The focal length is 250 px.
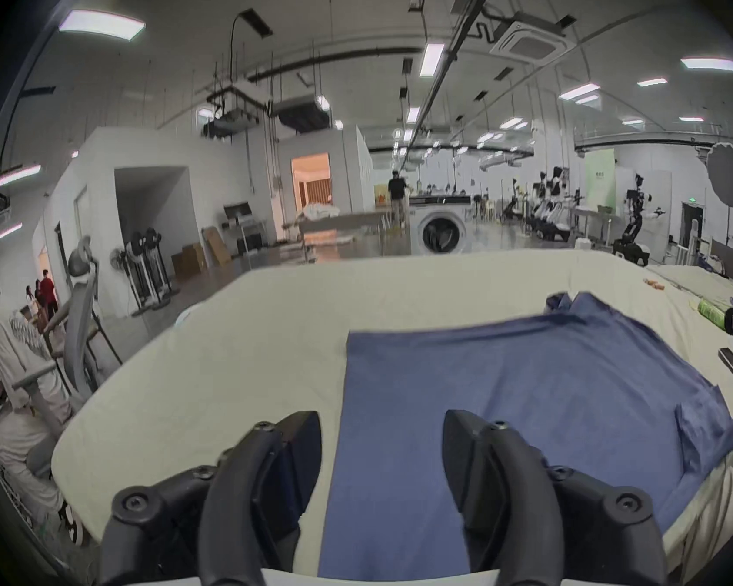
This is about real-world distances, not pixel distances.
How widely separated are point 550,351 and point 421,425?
0.934ft

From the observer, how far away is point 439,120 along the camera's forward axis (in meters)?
6.97

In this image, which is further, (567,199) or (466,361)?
(567,199)

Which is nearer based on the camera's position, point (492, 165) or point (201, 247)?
point (201, 247)

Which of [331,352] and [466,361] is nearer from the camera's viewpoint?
[466,361]

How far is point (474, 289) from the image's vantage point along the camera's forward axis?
0.64m

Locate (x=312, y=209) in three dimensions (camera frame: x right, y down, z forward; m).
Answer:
(-0.512, -0.790, 2.206)

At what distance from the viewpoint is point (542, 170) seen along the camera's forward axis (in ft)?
17.21

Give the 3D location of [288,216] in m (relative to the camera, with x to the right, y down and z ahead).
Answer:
(-2.335, -2.290, 6.931)

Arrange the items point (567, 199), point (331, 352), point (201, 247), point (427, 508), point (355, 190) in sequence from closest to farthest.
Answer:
1. point (427, 508)
2. point (331, 352)
3. point (567, 199)
4. point (201, 247)
5. point (355, 190)

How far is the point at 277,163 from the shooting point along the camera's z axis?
20.490 feet

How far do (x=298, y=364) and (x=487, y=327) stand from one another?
1.207 feet

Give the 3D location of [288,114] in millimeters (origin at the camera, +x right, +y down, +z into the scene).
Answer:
(-1913, -4290, 4745)

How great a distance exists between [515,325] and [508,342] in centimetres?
6.0

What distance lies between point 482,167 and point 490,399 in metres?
8.64

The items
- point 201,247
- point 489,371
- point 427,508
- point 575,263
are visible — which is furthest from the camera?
point 201,247

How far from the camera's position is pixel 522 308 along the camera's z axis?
51.2cm

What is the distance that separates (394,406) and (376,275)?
1.900 feet

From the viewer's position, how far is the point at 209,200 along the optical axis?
4.73 metres

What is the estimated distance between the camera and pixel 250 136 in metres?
5.43

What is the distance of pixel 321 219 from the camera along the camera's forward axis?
2.14 m

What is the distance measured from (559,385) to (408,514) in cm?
28.8

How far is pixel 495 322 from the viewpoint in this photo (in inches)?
18.02
